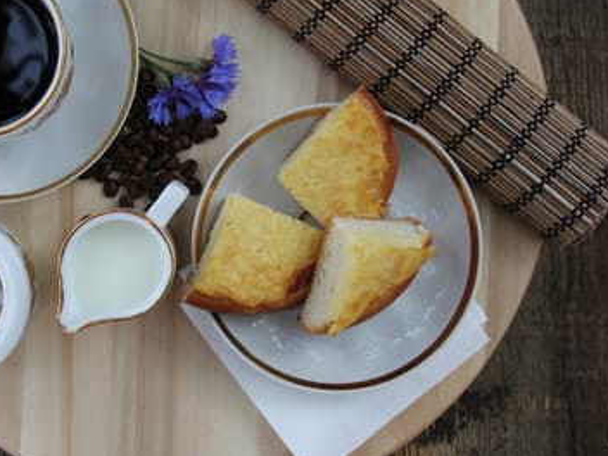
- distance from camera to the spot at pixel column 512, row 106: 29.2 inches
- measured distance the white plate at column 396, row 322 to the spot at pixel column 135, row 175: 6.7 inches
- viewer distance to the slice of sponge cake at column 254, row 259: 28.7 inches
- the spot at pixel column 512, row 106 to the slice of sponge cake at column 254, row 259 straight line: 6.5 inches
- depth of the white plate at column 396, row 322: 29.9 inches
